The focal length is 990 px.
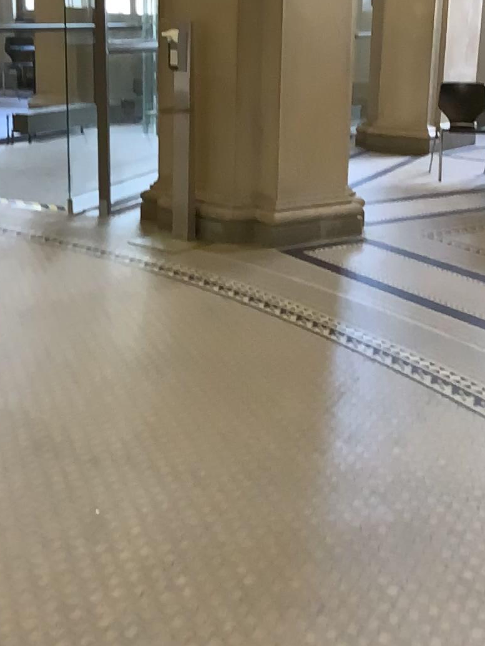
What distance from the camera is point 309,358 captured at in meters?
4.28

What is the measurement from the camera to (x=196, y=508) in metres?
3.03

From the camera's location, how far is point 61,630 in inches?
97.2

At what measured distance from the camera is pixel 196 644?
7.95 ft

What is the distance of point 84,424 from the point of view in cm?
358

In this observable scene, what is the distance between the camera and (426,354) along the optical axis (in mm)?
4331

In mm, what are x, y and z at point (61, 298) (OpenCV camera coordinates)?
(-892, -125, 4957)

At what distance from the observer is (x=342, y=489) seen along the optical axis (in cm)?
315

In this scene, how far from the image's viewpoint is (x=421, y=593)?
2.62 m

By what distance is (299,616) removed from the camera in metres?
2.53
